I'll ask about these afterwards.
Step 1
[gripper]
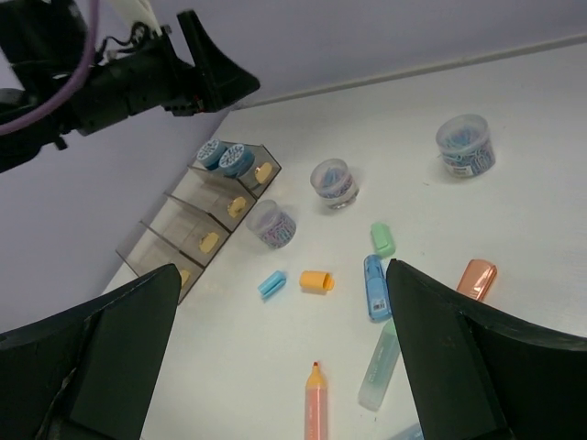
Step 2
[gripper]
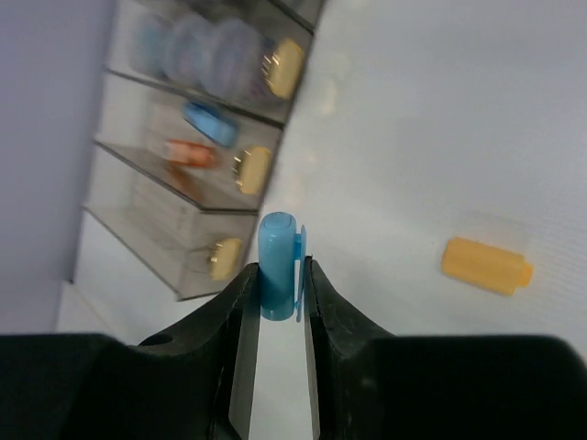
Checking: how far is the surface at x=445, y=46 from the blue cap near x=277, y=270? ~0.190 metres
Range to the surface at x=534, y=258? ~0.198 metres
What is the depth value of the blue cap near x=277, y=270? ~0.144 metres
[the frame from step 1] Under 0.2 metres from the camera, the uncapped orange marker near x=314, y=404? No
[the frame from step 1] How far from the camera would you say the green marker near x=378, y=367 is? ~0.368 metres
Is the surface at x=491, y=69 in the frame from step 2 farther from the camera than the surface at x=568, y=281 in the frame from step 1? No
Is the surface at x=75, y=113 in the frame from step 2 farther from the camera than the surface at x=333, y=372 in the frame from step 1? Yes
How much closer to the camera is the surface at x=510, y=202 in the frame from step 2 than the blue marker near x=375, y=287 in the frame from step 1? 0.209 metres
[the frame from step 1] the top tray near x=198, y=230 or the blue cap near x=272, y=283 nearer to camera The blue cap
